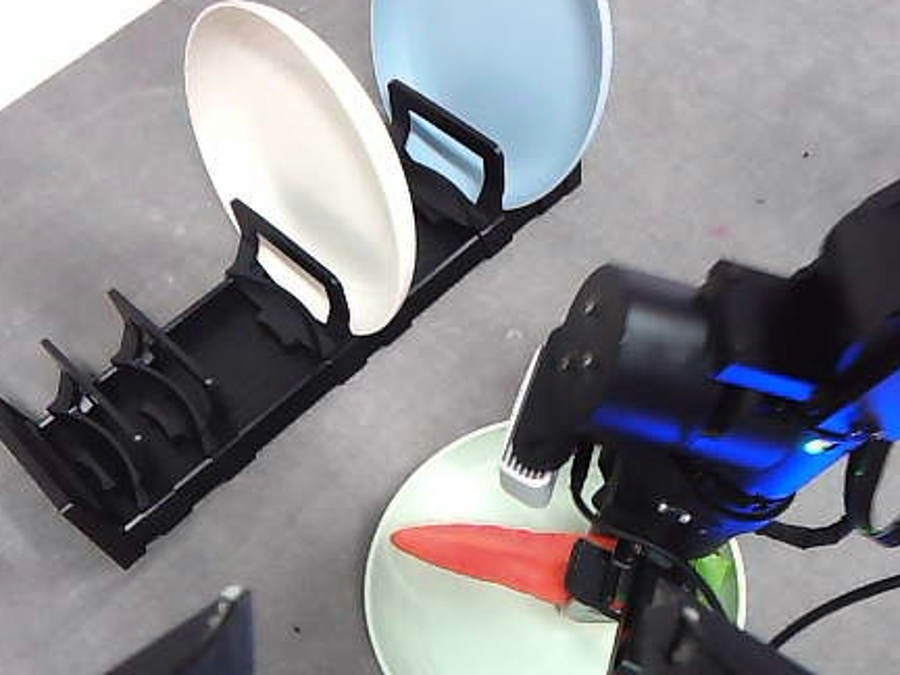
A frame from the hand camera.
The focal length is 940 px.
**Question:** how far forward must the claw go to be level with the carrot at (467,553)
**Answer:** 34.1 centimeters ahead.

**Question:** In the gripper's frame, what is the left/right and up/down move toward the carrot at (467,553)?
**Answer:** It's 0.9 centimeters right and 17.2 centimeters down.

